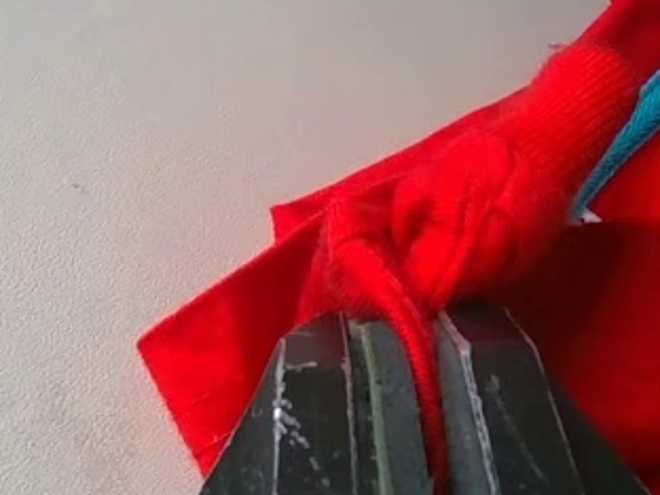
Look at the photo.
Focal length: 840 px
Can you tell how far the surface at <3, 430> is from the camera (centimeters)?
Roughly 13.2 cm from the viewpoint.

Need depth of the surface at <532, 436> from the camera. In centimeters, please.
It's about 6.6 cm away.

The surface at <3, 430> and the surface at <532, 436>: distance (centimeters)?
About 9.6 cm apart.

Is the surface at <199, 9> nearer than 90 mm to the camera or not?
No

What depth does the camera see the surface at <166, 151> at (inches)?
Roughly 6.8 in from the viewpoint.

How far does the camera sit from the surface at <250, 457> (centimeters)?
That's 6.6 cm.

